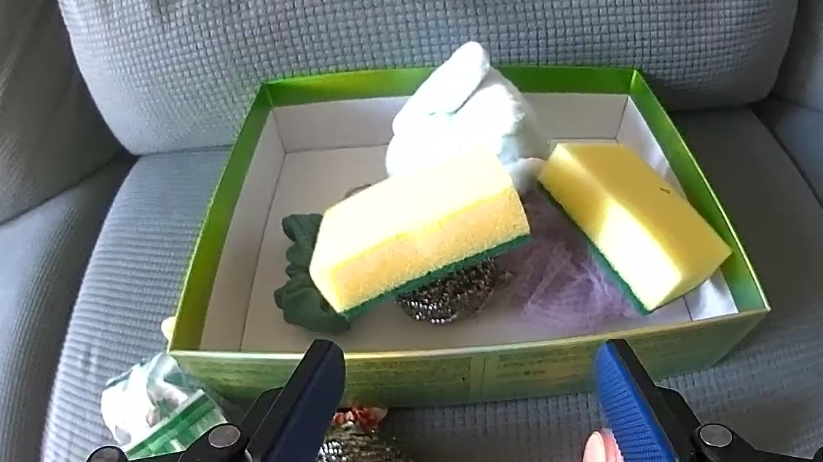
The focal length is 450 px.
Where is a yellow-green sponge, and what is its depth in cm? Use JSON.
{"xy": [408, 229], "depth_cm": 17.6}
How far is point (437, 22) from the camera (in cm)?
27.1
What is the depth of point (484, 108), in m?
0.242
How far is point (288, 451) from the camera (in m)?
0.073
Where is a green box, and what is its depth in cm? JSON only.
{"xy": [312, 140], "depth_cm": 32.1}
